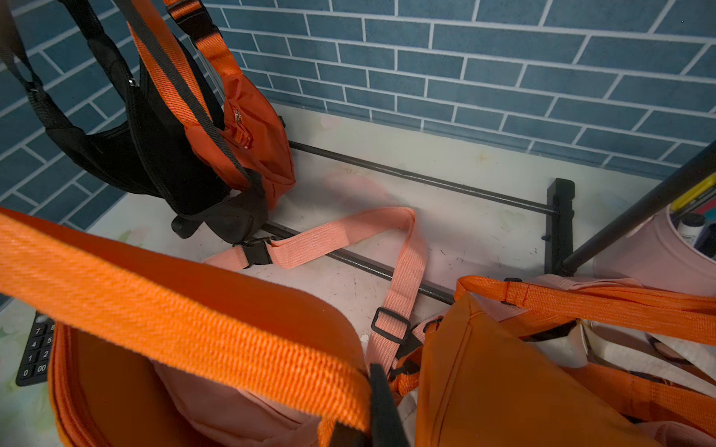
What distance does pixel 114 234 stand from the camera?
18.24 inches

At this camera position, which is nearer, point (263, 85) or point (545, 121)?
point (545, 121)

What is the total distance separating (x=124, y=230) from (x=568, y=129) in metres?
0.821

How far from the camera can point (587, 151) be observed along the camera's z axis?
449mm

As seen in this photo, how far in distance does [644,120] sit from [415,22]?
14.97 inches

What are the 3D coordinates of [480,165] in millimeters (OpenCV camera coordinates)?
(222, -115, 469)

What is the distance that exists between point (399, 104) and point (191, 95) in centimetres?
41.1

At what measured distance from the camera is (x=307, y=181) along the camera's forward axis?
0.487 m

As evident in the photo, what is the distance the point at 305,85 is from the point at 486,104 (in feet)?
1.327

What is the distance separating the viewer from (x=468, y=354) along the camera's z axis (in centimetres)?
20.0

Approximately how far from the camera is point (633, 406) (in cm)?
24.3

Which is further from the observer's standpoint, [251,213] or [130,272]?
[251,213]

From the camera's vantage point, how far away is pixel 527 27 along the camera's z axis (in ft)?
1.201

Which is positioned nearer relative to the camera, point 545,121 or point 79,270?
point 79,270

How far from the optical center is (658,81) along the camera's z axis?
343mm

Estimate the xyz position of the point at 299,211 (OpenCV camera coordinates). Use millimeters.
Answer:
(-111, -33, 451)

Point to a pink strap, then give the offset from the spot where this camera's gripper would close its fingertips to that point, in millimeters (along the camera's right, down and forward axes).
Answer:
(348, 236), offset (-20, -43, 289)

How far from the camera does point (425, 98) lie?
509 mm
